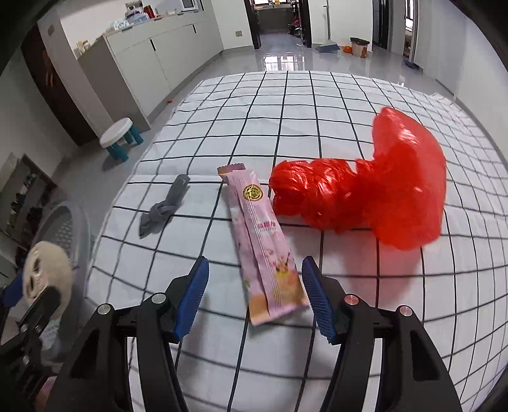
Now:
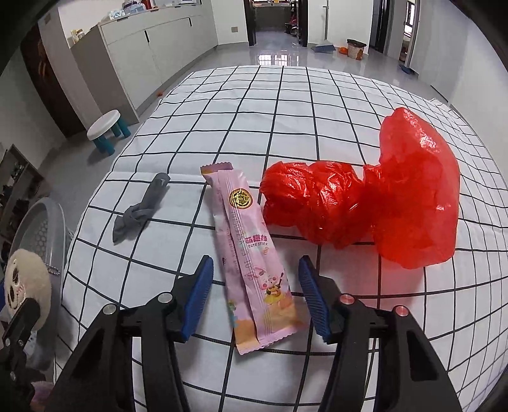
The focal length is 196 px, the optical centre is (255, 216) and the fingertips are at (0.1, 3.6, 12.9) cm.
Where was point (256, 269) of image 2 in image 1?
[267, 250]
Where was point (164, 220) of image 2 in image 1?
[186, 215]
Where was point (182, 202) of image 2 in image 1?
[202, 199]
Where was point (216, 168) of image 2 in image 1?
[230, 168]
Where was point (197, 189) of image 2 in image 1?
[215, 187]
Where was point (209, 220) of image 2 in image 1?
[226, 213]
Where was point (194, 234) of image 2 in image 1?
[213, 225]
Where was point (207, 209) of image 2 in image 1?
[224, 204]
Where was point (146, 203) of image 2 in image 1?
[170, 201]
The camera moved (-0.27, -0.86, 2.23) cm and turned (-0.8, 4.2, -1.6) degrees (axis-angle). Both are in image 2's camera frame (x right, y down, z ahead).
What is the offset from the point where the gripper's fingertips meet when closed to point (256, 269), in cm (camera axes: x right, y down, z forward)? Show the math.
Same point in image 1: (267, 250)
Lens distortion: small
Corrected for the turn = (267, 250) rotated by (0.8, -4.2, 1.6) degrees = (252, 247)
Shift in y = 247 - 269 = -22 px
Pixels from centre = 247 - 216 = 31 px
Depth = (focal length × move down - pixels from centre × move ahead) / shift = (196 × (-0.86) - 31 × 2.23) / (-22) = (-168.56 - 69.13) / (-22) = -237.69 / (-22) = 10.8 cm
Right of the camera = (x - centre x) × depth / focal length = (256 - 255) × 10.8 / 196 = 0.1 cm
Down from the camera = (y - centre y) × depth / focal length = (269 - 216) × 10.8 / 196 = 2.9 cm
Offset = (right, down, depth) - fingertips = (0.1, 2.9, 10.8) - (0.1, 3.6, 12.9) = (0.0, -0.7, -2.1) cm
Is that point where the fingertips would close? maybe
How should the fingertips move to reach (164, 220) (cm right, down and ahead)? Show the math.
Same point in image 1: (186, 215)
Lens distortion: small
Corrected for the turn = (186, 215) rotated by (0.8, -4.2, 1.6) degrees = (169, 210)
Shift in y = 210 - 220 = -10 px
Pixels from centre = 210 - 216 = -6 px
Depth = (focal length × move down - pixels from centre × move ahead) / shift = (196 × (-0.86) - (-6) × 2.23) / (-10) = (-168.56 - (-13.38)) / (-10) = -155.18 / (-10) = 15.5 cm
Right of the camera ≈ -7.8 cm
Down from the camera ≈ 0.4 cm
Offset = (right, down, depth) - fingertips = (-7.8, 0.4, 15.5) - (0.1, 3.6, 12.9) = (-7.9, -3.2, 2.6) cm
Is that point where the fingertips would close? no
